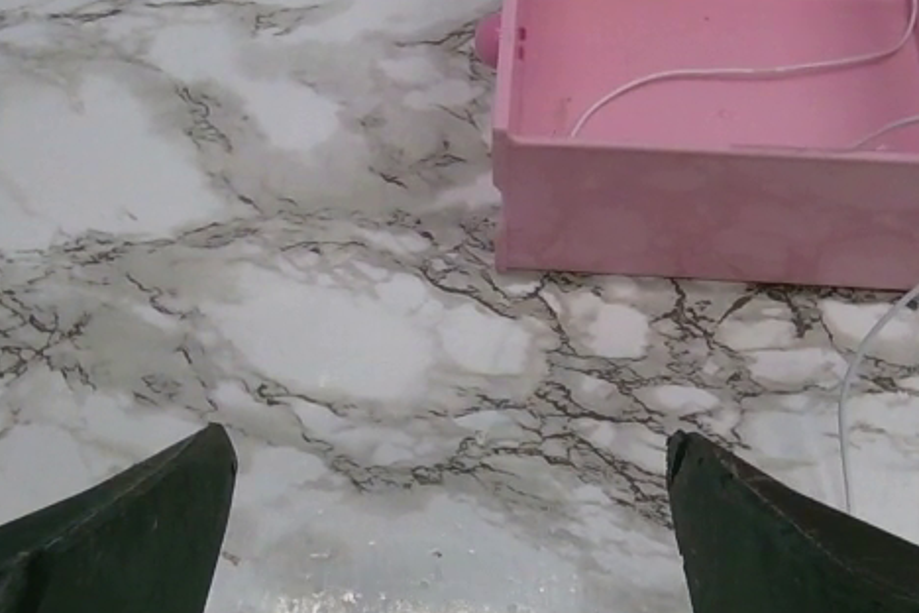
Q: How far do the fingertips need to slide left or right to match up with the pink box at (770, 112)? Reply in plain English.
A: To be in line with the pink box at (770, 112), the fingertips should slide 11.9 centimetres to the right.
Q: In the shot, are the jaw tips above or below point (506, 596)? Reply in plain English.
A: In the shot, the jaw tips are above point (506, 596).
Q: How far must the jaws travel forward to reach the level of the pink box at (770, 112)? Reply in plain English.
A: In the gripper's forward direction, the gap from the tips to the pink box at (770, 112) measures 18.1 centimetres.
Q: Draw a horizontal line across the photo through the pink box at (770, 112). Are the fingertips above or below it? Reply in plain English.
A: The fingertips appear below the pink box at (770, 112) in the photo.
